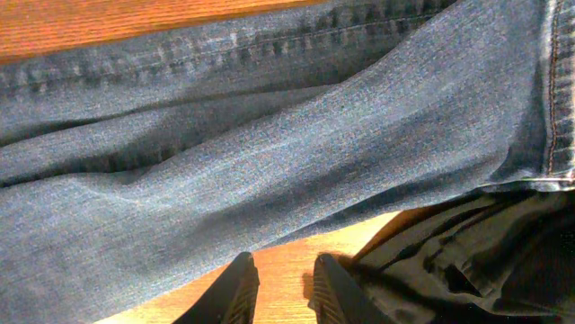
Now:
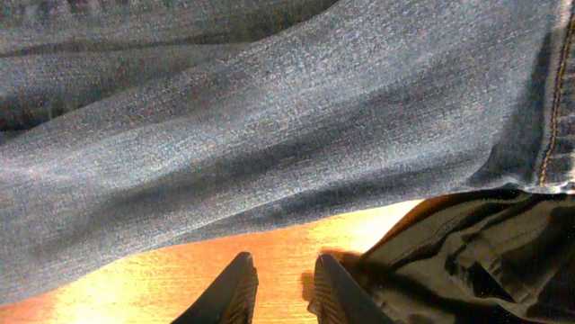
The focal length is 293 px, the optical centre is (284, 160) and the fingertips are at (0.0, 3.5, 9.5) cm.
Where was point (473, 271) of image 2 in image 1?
[448, 271]
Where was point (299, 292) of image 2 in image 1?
[300, 294]
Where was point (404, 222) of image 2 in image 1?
[389, 231]
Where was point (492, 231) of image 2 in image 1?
[464, 235]
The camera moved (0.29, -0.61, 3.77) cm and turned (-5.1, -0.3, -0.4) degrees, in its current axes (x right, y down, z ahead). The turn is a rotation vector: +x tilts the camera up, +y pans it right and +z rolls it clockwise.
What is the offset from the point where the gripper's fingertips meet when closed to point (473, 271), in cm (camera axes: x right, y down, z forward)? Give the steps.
In image 1: (448, 271)
Lens distortion: small
Corrected for the turn = (448, 271) rotated by (5.1, 0.3, 0.4) degrees = (445, 243)
Disparity in x = 445 - 473 = -28 px
Pixels from centre = 445 - 284 = 161 px
Depth = (focal length * move right - pixels from centre * move ahead) / disparity = (293 * 0.29 - 161 * 3.77) / (-28) = (84.97 - 606.97) / (-28) = -522 / (-28) = 18.6 cm
Right of the camera ~ 12.2 cm
Down from the camera ~ 7.1 cm
From the fingertips = (right, down, depth) - fingertips = (12.2, 7.1, 18.6) - (0.0, 3.5, 9.5) = (12.2, 3.6, 9.1) cm
Between the fingers? no
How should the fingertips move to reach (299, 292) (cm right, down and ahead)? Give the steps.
In image 1: (300, 294)
Lens distortion: small
Corrected for the turn = (300, 294) rotated by (5.1, 0.3, 0.4) degrees = (300, 264)
Disparity in y = 264 - 292 = -28 px
Pixels from centre = 264 - 160 = 104 px
Depth = (focal length * move down - pixels from centre * move ahead) / disparity = (293 * (-0.61) - 104 * 3.77) / (-28) = (-178.73 - 392.08) / (-28) = -570.81 / (-28) = 20.4 cm
Right of the camera = (x - centre x) * depth / focal length = (299 - 284) * 20.4 / 293 = 1.0 cm
Down from the camera = (y - centre y) * depth / focal length = (292 - 160) * 20.4 / 293 = 9.2 cm
From the fingertips = (right, down, depth) - fingertips = (1.0, 9.2, 20.4) - (0.0, 3.5, 9.5) = (1.0, 5.7, 10.9) cm
Between the fingers? no
